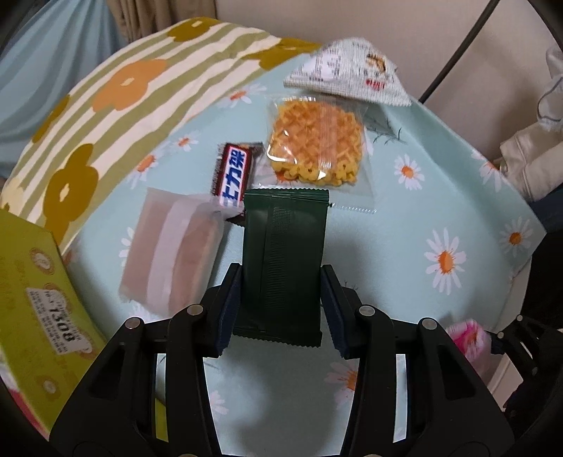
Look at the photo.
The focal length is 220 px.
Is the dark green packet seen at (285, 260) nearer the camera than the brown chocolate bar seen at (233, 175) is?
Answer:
Yep.
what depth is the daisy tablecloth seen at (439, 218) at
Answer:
177 mm.
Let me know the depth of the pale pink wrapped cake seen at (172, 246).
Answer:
122 mm.
